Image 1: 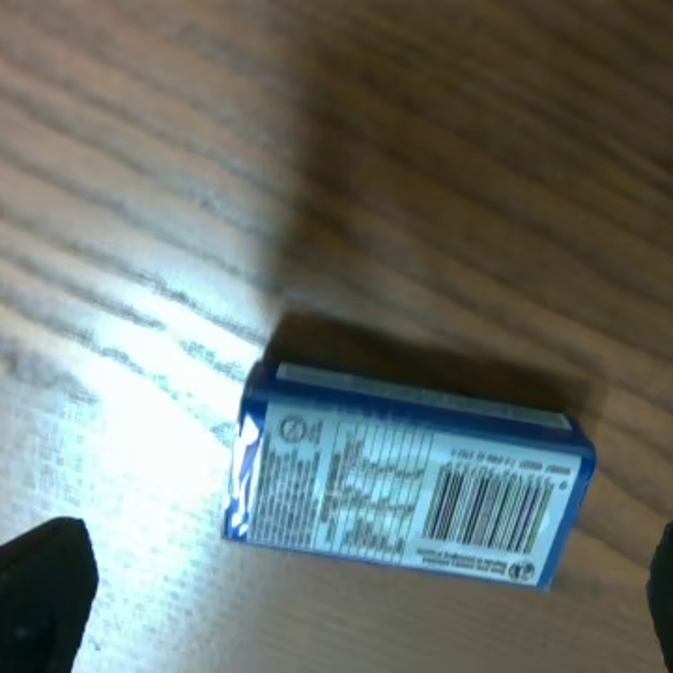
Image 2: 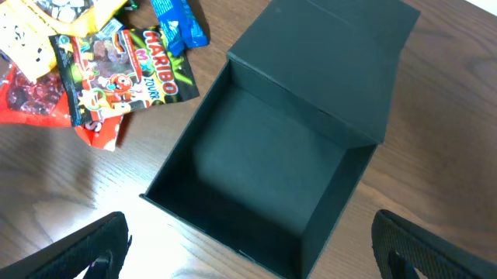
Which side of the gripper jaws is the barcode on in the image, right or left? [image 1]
Right
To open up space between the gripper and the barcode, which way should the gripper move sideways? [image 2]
Right
